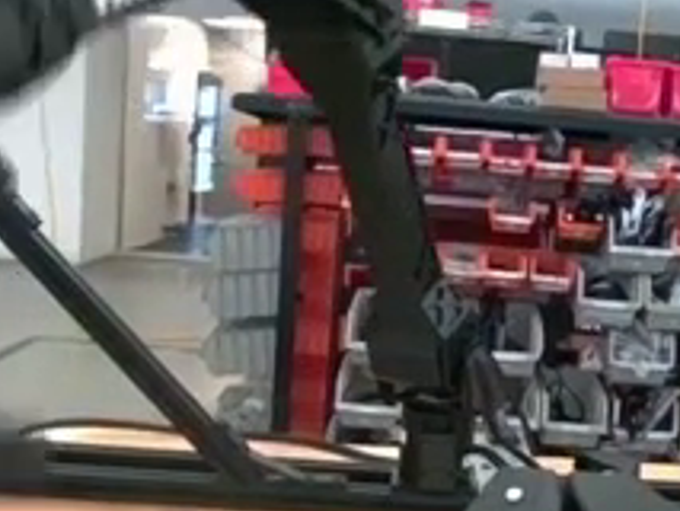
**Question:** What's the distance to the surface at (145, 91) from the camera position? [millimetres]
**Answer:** 4802 millimetres

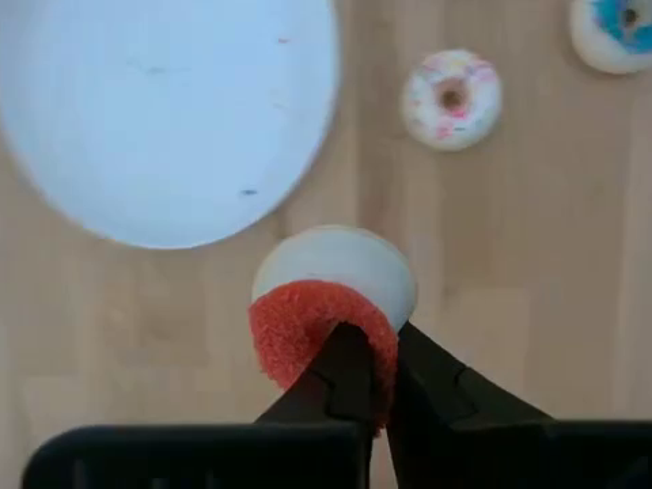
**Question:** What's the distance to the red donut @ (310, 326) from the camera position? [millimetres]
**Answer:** 95 millimetres

